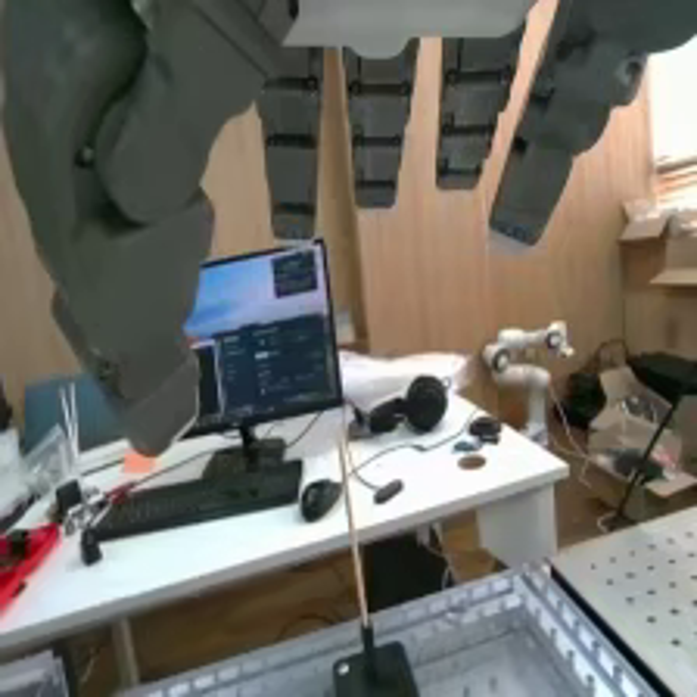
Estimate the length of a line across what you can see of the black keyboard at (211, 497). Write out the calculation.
Real size ≈ 43.8 cm
Opposite edges: (102, 520), (300, 480)
Apparent size = √((300 − 102)² + (520 − 480)²) = 202 px
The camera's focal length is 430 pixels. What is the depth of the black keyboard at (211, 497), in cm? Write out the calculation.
Distance from the camera = focal length × real size / apparent size = 430 × 43.8 / 202 = 93.2 cm
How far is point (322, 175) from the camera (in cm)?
278.9
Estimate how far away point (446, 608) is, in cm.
45.6
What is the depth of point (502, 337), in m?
2.664
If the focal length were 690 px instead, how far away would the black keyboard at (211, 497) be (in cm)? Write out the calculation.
Distance from the camera = focal length × real size / apparent size = 690 × 43.8 / 202 = 149.6 cm
